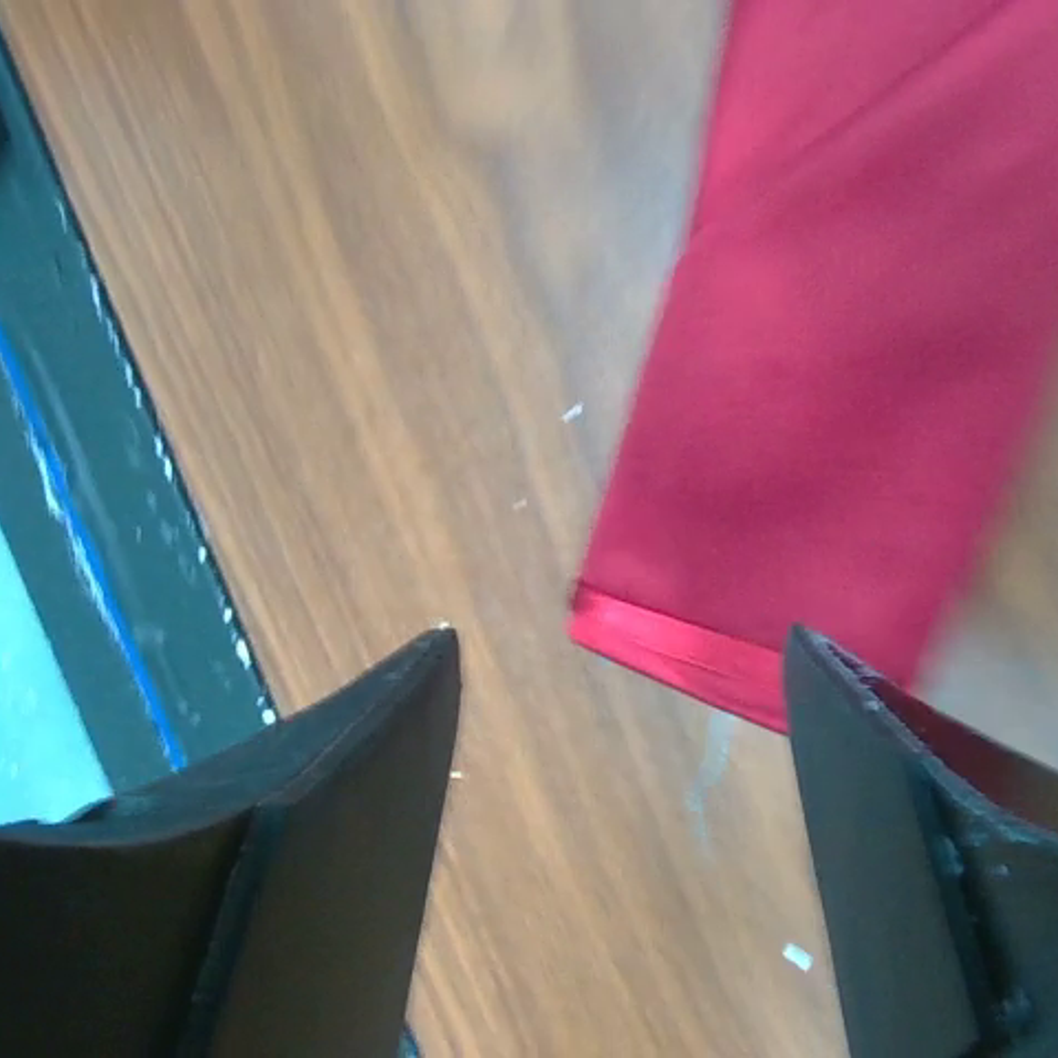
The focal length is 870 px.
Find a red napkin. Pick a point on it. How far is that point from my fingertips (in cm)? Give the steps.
Where the fingertips would meet: at (619, 647), depth ≈ 14.9 cm
Red napkin: at (911, 155), depth ≈ 15.4 cm
Forward = object depth − fingertip depth = 15.4 − 14.9 = 0.5 cm
Right of the fingertips ≈ 5.2 cm
Down from the fingertips ≈ -8.7 cm
Total distance = √(forward² + right² + down²) = √(0.5² + 5.2² + (-8.7)²) = 10.1 cm
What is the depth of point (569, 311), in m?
0.210
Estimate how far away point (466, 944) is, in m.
0.285
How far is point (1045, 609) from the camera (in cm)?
17.5
